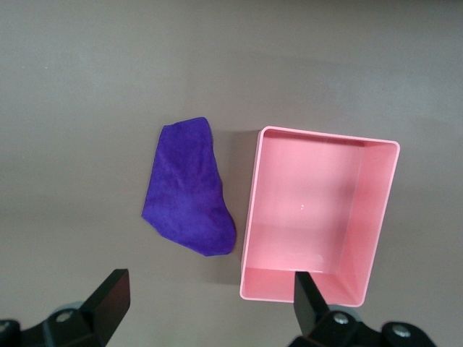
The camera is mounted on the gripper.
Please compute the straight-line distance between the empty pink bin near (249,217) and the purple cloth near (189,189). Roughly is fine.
About 0.14 meters
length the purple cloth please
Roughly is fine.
About 0.27 meters
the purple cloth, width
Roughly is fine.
About 0.16 meters
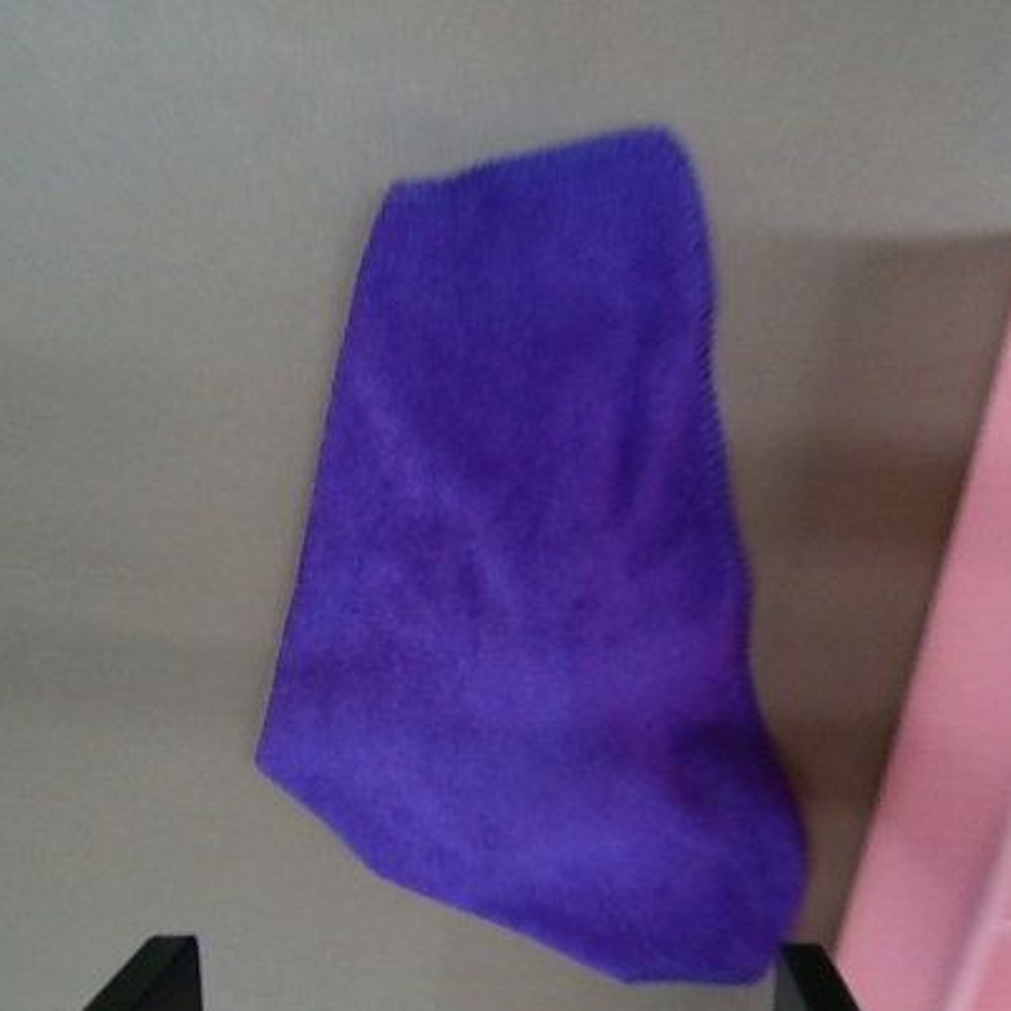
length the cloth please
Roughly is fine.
About 0.26 meters
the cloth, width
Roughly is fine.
About 0.15 meters
